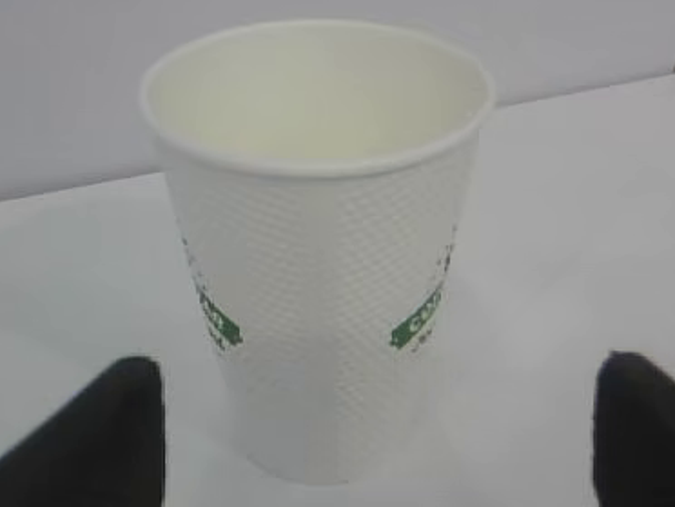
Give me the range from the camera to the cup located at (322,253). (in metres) 0.222 m.
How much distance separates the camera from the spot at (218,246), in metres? 0.233 m.
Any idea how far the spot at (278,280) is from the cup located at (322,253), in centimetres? 1.5 cm.
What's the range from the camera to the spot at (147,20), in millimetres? 415 mm.
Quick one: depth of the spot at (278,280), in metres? 0.230 m.
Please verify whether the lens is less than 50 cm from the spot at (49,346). Yes.
